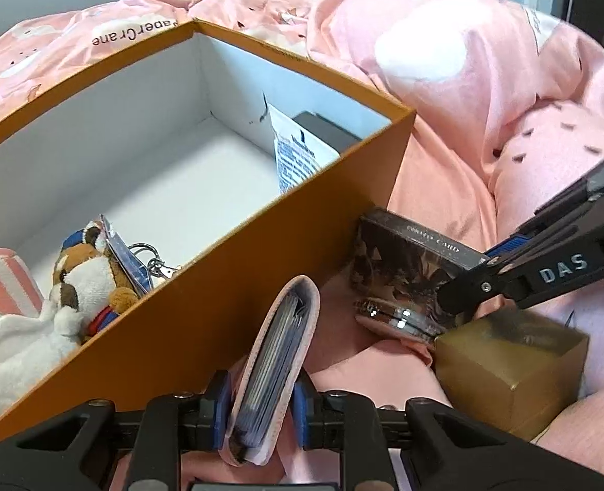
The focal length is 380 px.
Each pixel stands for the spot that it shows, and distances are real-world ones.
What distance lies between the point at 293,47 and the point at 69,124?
0.344 m

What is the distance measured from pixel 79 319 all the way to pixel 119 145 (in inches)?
7.43

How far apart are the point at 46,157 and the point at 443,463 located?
0.328m

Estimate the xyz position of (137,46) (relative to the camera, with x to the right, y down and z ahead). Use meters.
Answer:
(-0.129, -0.168, 0.266)

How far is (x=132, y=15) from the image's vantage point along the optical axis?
2.041 feet

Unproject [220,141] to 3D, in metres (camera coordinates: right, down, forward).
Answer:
(-0.077, -0.102, 0.360)

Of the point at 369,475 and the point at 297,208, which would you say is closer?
the point at 369,475

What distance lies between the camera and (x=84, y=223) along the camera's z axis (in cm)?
29.7

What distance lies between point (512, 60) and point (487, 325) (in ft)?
0.842

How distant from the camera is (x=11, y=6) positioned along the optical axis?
128.2cm

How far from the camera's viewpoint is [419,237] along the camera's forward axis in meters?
0.199

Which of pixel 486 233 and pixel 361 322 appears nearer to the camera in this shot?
pixel 361 322

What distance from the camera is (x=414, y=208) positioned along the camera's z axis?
30.0cm

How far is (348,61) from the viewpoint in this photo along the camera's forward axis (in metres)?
0.460

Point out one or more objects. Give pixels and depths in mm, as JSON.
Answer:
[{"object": "white leaflet", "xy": [297, 154], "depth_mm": 217}, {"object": "round glittery compact", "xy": [395, 319], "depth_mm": 204}, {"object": "dark photo-card box", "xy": [410, 262], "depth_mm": 201}, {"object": "pink card holder", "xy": [276, 365], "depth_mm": 138}, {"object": "gold cube-shaped box", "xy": [513, 375], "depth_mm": 142}, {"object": "brown-and-white plush keychain", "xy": [91, 277], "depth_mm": 196}]

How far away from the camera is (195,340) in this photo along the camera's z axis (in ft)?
0.565

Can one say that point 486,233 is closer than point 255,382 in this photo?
No

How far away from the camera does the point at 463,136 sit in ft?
1.105
